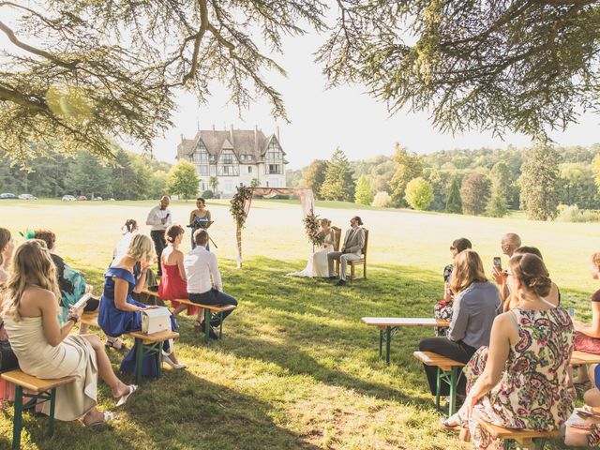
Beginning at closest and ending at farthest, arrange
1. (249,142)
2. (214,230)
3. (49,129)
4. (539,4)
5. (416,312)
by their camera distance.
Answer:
(539,4), (416,312), (49,129), (214,230), (249,142)

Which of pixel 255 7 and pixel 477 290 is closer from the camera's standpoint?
pixel 477 290

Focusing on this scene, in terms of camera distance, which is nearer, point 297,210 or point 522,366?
point 522,366

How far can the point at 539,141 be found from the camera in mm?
8469

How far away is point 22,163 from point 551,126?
40.0 ft

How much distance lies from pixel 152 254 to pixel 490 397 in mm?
3517

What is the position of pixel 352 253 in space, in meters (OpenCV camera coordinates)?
(1.28, 0.70, 11.20)

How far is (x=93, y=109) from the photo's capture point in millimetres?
9500

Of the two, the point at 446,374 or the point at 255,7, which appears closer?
the point at 446,374

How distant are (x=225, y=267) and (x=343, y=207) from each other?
40642 mm

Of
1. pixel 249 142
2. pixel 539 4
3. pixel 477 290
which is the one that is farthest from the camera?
pixel 249 142

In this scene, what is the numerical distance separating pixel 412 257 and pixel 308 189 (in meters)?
6.51

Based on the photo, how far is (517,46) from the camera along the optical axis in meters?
7.25

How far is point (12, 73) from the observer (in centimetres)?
891

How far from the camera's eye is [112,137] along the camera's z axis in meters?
10.7

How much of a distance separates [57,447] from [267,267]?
9.83 metres

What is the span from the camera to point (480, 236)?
88.8ft

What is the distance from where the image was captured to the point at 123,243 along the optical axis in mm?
6938

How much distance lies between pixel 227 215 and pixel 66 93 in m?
27.5

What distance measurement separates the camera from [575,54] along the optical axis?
6.63 metres

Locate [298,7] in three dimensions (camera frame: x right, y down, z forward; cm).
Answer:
(-3, -436, 910)

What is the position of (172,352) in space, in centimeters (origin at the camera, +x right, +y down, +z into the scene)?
(-150, 150, 539)

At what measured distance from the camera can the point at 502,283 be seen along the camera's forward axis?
16.8 feet
